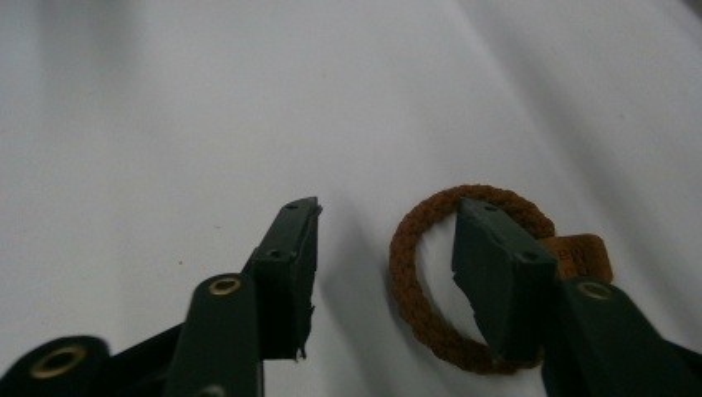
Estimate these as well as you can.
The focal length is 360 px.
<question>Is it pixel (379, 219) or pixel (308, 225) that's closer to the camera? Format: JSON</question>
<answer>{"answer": "pixel (308, 225)"}</answer>
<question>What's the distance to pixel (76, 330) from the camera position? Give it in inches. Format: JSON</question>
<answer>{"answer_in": 4.7}</answer>
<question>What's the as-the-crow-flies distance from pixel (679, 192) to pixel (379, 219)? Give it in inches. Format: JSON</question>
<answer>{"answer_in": 3.5}</answer>
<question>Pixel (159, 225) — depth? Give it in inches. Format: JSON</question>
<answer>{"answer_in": 5.0}</answer>
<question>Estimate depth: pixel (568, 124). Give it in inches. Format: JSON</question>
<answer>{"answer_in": 4.7}</answer>
